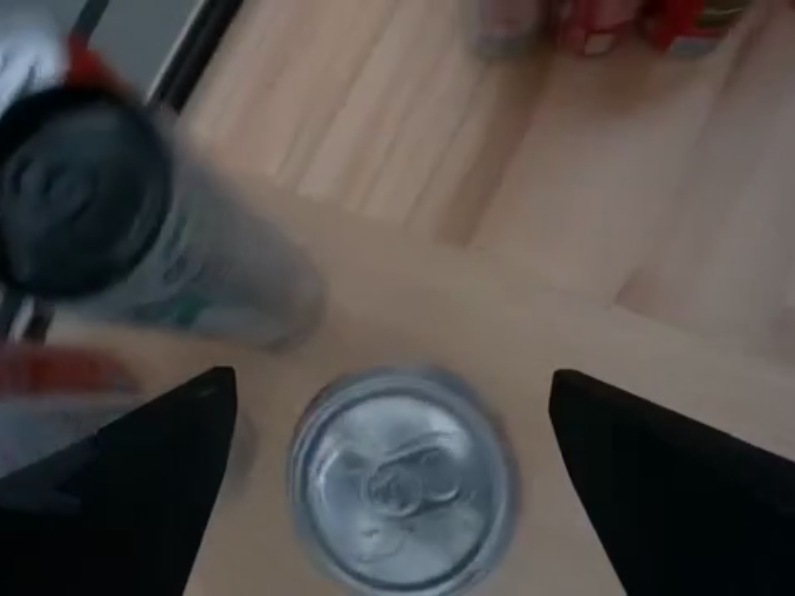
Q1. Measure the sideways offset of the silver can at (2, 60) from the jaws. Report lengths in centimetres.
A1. Left: 11.7 centimetres.

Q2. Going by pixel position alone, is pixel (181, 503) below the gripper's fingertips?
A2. Yes.

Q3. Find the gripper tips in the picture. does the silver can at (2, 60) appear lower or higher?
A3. Higher.

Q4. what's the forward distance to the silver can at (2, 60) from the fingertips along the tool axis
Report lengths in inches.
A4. 3.2 inches.

